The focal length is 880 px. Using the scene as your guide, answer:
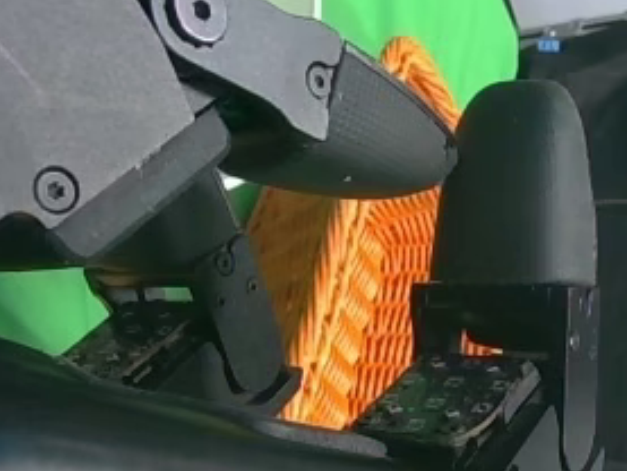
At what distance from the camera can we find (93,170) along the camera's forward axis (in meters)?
0.105

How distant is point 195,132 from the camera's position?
4.57 inches

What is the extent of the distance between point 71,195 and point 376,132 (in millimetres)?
55

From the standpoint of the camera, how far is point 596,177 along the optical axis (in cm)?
112.9

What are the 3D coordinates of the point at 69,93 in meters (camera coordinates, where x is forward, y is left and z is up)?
(0.103, 0.026, 0.015)

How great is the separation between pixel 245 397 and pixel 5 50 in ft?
0.306

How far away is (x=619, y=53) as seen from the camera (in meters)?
1.225

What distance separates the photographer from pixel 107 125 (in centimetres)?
10.6

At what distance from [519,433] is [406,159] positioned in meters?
0.050

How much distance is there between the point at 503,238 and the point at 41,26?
0.083 metres

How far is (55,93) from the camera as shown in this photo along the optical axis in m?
0.102

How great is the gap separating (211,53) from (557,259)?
68 millimetres

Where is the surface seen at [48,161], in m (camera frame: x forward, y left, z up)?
(0.101, 0.028, 0.008)

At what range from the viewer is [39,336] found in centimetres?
34.6

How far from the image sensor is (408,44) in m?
0.457

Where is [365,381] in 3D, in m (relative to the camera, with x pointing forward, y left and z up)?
(0.530, -0.032, -0.088)

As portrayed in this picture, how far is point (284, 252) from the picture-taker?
40.8cm
